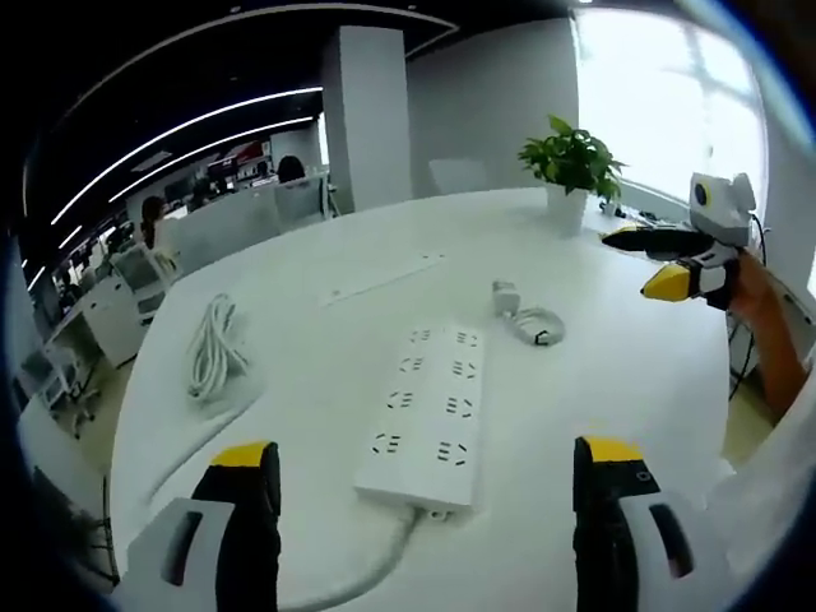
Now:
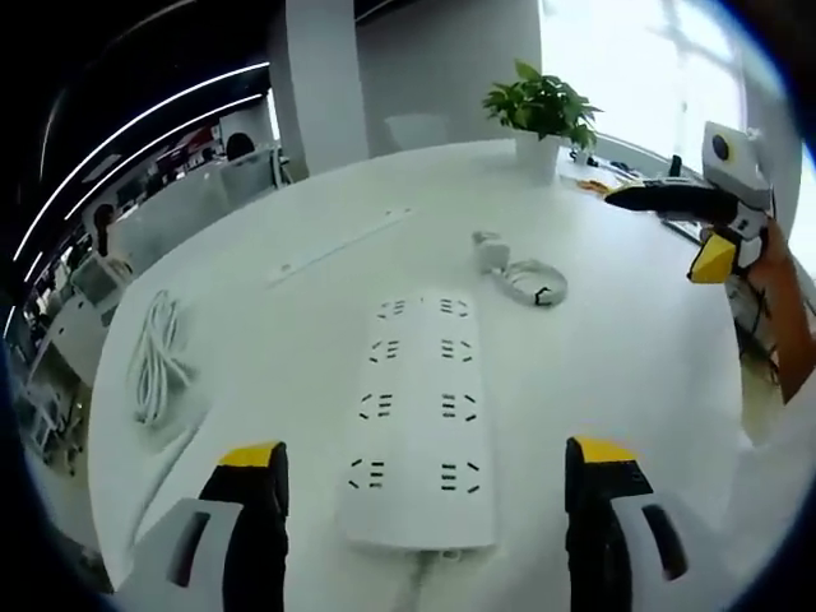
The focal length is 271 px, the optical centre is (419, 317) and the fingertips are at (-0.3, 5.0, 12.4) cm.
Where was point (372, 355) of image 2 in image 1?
[402, 366]
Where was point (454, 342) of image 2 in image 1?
[463, 364]
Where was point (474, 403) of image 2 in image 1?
[471, 406]
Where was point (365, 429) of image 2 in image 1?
[389, 414]
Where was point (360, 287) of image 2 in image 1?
[396, 317]
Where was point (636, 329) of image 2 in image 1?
[622, 369]
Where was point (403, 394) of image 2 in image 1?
[420, 394]
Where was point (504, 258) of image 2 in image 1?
[515, 304]
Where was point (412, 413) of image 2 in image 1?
[425, 407]
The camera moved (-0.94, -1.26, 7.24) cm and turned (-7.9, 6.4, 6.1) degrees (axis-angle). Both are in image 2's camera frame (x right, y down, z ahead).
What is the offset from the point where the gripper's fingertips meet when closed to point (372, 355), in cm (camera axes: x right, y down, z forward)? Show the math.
In image 1: (402, 366)
Lens distortion: small
With the camera's turn undone = (402, 366) rotated by (7.9, -6.4, -6.1) degrees = (375, 332)
Disparity in y = 332 - 355 = -23 px
Pixels from centre = 332 - 317 = 15 px
Depth = (focal length * move down - pixels from centre * move ahead) / disparity = (271 * (-1.26) - 15 * 7.24) / (-23) = (-341.46 - 108.6) / (-23) = -450.06 / (-23) = 19.6 cm
Right of the camera = (x - centre x) * depth / focal length = (372 - 419) * 19.6 / 271 = -3.4 cm
Down from the camera = (y - centre y) * depth / focal length = (355 - 317) * 19.6 / 271 = 2.7 cm
Offset = (right, down, depth) - fingertips = (-3.4, 2.7, 19.6) - (-0.3, 5.0, 12.4) = (-3.1, -2.3, 7.2) cm
Is that point where the fingertips would close? no
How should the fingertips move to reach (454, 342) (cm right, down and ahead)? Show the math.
In image 1: (463, 364)
Lens distortion: small
With the camera's turn undone = (463, 364) rotated by (7.9, -6.4, -6.1) degrees = (435, 323)
Disparity in x = 435 - 454 = -19 px
Pixels from centre = 435 - 419 = 16 px
Depth = (focal length * move right - pixels from centre * move ahead) / disparity = (271 * (-0.94) - 16 * 7.24) / (-19) = (-254.74 - 115.84) / (-19) = -370.58 / (-19) = 19.5 cm
Right of the camera = (x - centre x) * depth / focal length = (454 - 419) * 19.5 / 271 = 2.5 cm
Down from the camera = (y - centre y) * depth / focal length = (342 - 317) * 19.5 / 271 = 1.8 cm
Offset = (right, down, depth) - fingertips = (2.5, 1.8, 19.5) - (-0.3, 5.0, 12.4) = (2.8, -3.2, 7.1) cm
Is that point where the fingertips would close? no
